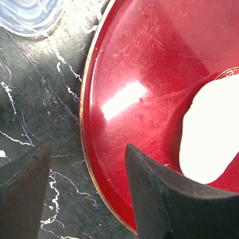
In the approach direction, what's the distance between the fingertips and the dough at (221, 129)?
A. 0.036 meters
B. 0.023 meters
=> A
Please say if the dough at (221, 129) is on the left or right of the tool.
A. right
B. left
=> A
